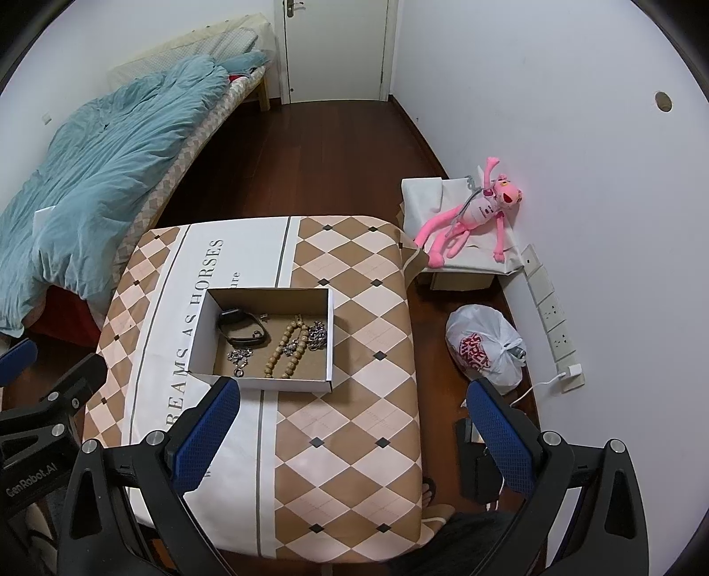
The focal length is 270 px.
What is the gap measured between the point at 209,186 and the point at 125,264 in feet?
3.175

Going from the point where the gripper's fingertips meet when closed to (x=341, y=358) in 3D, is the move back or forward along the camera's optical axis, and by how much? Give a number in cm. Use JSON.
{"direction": "forward", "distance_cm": 24.4}

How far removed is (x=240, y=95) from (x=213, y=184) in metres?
0.538

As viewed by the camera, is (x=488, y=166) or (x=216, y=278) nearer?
(x=216, y=278)

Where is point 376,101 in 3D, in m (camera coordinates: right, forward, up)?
(0.214, 1.970, 1.796)

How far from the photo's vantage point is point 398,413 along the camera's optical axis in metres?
0.336

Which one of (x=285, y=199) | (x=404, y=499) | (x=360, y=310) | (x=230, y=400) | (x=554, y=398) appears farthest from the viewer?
(x=285, y=199)

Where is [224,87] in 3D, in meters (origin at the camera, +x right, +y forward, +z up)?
(-0.638, 0.937, 1.071)

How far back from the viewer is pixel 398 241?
0.499 metres

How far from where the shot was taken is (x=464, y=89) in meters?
0.839

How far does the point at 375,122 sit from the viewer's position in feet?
5.531

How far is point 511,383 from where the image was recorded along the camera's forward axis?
2.263 ft

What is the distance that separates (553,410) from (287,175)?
1.524 metres

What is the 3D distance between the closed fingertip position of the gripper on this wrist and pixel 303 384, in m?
0.194

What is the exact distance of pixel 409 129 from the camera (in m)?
1.633

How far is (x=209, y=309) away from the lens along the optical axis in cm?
34.6

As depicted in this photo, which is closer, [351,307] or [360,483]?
[360,483]

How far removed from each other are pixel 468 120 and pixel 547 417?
1148mm

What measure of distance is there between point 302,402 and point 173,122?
0.932 metres

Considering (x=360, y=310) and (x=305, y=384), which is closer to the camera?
(x=305, y=384)

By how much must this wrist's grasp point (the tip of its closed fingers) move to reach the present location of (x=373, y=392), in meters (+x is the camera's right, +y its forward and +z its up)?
(0.027, 0.220, -0.084)

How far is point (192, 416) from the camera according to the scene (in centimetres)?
7.7

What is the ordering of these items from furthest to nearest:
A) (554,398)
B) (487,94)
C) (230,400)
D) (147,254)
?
(487,94) > (554,398) > (147,254) > (230,400)

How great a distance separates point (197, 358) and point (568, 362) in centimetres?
81.6

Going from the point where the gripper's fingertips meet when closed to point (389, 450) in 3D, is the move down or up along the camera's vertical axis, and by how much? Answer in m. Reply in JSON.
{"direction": "down", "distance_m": 0.154}

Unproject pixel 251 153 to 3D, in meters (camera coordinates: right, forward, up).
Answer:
(-0.618, 1.423, 0.908)

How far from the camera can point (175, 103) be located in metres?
0.670
